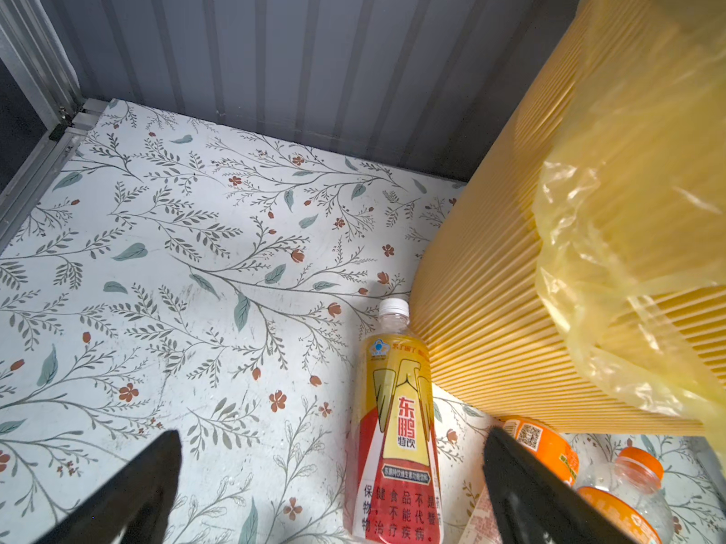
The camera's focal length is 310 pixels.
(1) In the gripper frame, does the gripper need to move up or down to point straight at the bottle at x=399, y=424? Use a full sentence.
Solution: In the gripper's frame, the vertical direction toward the bottle at x=399, y=424 is down.
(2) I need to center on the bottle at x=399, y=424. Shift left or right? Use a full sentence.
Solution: Relative to my fingers, the bottle at x=399, y=424 is on my right.
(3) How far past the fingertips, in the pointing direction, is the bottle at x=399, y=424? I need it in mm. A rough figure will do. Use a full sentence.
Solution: Depth-wise, along the approach, the bottle at x=399, y=424 lies in front of the fingers by 100 mm.
